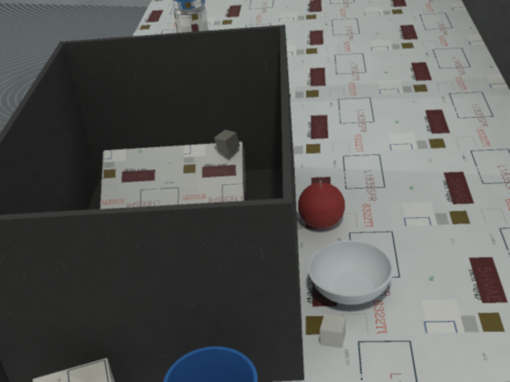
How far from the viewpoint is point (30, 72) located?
3.708 metres

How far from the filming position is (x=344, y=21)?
4.858 ft

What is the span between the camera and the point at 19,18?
4450 millimetres

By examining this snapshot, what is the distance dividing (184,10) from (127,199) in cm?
37.6

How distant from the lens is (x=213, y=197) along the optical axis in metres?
0.897

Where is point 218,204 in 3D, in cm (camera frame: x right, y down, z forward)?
(-3.0, 1.2, 57.9)

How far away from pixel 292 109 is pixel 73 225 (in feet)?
2.117

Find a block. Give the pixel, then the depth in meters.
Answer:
[333, 331], 0.716 meters

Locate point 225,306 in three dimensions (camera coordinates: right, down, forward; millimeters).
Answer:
(-28, 107, 640)

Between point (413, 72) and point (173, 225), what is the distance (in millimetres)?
789

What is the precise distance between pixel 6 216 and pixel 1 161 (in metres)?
0.129

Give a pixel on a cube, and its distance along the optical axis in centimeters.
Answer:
(227,142), 89.2 centimeters

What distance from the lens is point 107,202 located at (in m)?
0.907

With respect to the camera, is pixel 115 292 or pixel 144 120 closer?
pixel 115 292

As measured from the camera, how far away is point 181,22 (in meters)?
1.136

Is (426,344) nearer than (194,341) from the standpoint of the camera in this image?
No

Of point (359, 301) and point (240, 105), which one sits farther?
point (240, 105)

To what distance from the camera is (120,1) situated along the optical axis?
445.9 centimetres

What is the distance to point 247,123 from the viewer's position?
3.208ft
